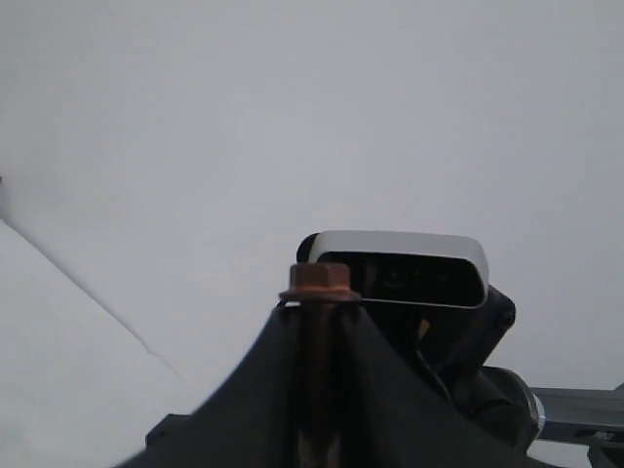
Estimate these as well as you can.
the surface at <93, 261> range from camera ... 745 millimetres
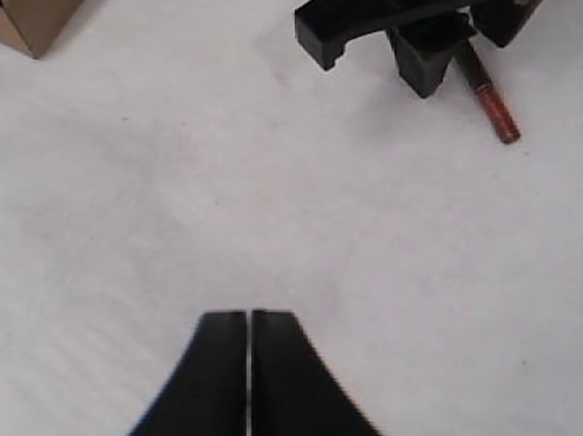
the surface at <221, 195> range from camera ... 375 millimetres
